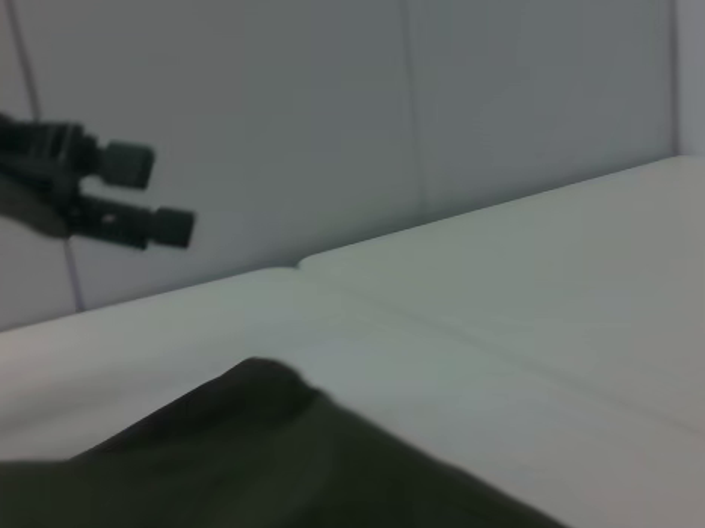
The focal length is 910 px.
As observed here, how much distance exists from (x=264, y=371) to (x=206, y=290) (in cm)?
27.5

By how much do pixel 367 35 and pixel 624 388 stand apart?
0.49 m

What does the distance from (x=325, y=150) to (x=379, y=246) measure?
0.11 metres

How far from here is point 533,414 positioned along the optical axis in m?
0.55

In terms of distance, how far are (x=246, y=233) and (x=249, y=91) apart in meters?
0.14

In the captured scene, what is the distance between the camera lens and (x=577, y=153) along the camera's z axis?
3.664ft

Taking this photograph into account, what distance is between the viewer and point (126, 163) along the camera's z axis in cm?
53.0

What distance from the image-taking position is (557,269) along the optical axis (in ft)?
2.66

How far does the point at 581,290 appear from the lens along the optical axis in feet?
2.45

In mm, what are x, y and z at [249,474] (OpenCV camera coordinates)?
(-55, 112, 492)

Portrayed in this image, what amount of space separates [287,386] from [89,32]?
1.263 ft

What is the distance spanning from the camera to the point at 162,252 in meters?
0.85

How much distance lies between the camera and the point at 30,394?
2.127ft

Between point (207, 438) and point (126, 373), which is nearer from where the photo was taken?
point (207, 438)

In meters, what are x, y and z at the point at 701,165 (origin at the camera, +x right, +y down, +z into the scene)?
(0.432, -0.123, 1.138)

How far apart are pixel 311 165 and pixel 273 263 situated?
10.7 cm

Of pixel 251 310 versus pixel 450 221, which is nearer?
pixel 251 310

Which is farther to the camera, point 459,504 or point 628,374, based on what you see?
point 628,374

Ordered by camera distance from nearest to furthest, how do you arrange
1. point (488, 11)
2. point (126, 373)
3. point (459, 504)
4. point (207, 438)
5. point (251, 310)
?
point (459, 504), point (207, 438), point (126, 373), point (251, 310), point (488, 11)

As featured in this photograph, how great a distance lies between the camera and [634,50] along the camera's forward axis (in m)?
1.13

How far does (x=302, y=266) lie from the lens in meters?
0.89

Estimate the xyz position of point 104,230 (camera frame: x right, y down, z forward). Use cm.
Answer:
(-14.4, -2.0, 53.4)

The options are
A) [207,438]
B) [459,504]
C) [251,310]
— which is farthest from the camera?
[251,310]
